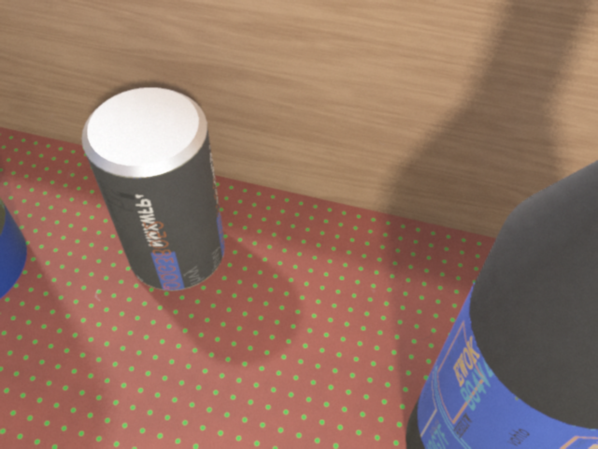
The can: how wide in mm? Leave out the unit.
64
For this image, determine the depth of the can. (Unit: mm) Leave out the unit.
310
